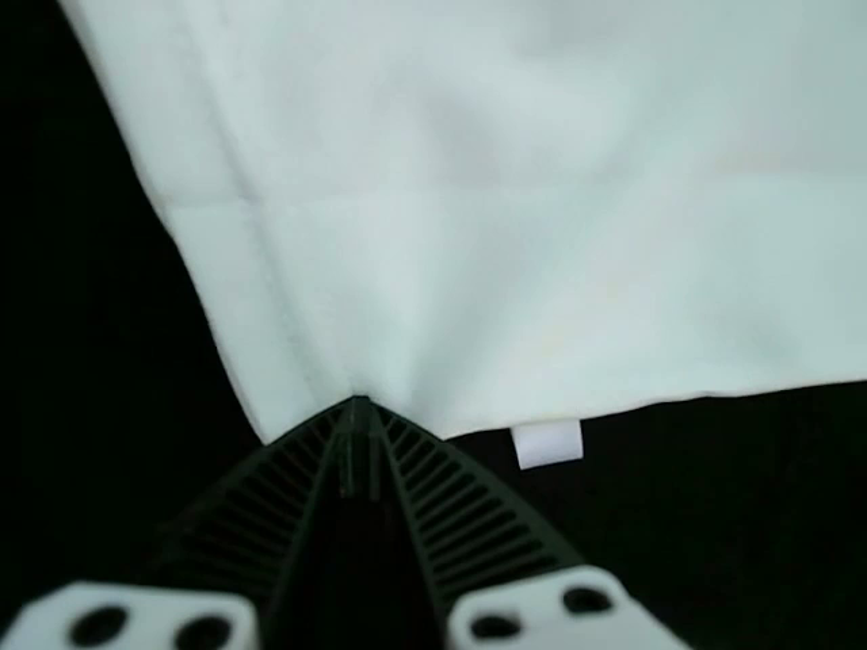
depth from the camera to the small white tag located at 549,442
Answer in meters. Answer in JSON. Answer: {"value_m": 0.161}
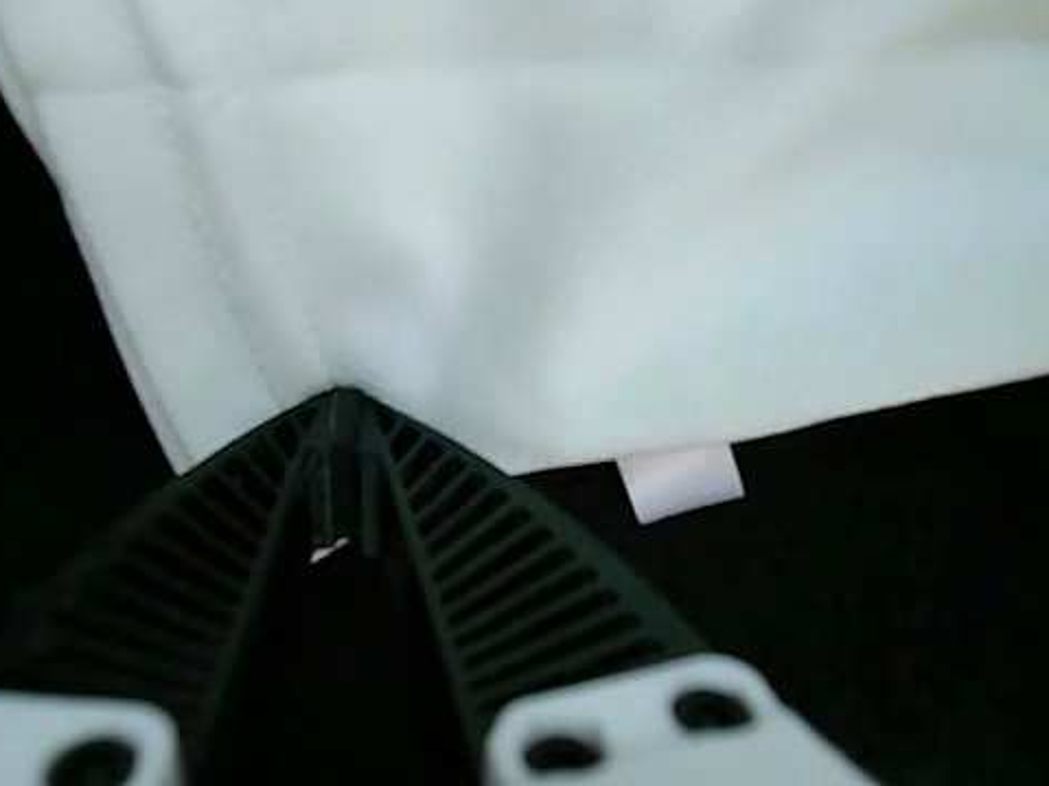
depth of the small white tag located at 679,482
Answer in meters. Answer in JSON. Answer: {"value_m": 0.158}
